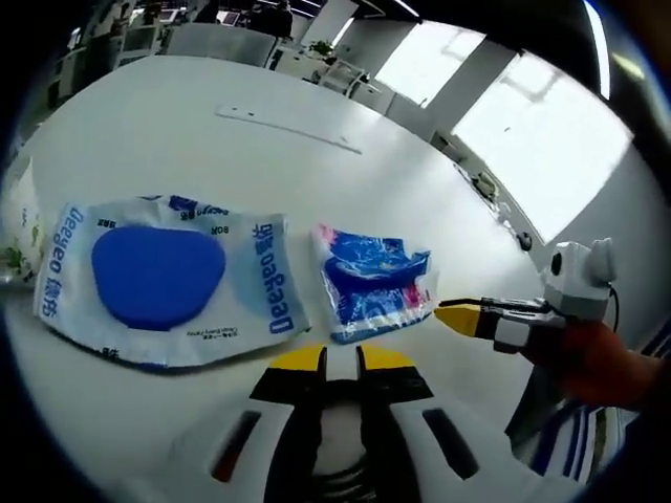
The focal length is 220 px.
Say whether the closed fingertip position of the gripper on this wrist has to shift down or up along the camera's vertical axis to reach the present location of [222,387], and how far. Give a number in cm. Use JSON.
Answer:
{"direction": "down", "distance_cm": 3.2}

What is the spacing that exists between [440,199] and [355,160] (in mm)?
269

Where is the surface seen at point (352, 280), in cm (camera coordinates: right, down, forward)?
(0.9, 2.5, 17.5)

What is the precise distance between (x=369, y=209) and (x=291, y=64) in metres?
3.045

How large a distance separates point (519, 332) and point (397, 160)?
0.495 m

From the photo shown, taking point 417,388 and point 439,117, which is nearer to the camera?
point 417,388

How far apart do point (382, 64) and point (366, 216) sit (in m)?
4.563

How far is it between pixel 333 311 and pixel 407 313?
3.60 inches

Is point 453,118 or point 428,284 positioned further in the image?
point 453,118

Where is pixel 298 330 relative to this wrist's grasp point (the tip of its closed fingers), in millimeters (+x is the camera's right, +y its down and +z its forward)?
(-24, -1, 2)

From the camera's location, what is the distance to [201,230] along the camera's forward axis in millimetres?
146

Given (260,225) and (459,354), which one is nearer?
(260,225)

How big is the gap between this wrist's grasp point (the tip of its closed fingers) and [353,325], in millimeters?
46

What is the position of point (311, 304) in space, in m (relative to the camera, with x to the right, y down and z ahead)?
(-0.024, 0.043, 0.169)

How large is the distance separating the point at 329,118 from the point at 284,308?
19.59 inches

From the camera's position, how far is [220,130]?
241 mm

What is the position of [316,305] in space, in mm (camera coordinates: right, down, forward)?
(-20, 44, 170)

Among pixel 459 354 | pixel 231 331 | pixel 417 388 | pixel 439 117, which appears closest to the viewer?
pixel 417 388

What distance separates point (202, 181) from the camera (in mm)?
180

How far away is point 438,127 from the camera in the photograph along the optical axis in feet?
7.969

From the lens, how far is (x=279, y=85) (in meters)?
0.508

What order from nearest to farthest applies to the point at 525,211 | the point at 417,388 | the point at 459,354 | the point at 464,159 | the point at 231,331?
the point at 417,388 < the point at 231,331 < the point at 459,354 < the point at 525,211 < the point at 464,159

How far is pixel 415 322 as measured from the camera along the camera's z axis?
0.212 metres

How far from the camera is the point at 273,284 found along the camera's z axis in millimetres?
140

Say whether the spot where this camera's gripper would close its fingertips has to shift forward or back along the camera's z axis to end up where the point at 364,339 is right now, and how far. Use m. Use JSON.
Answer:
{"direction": "forward", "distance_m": 0.048}

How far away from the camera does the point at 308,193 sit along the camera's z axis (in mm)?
251

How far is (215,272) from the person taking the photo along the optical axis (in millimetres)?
133
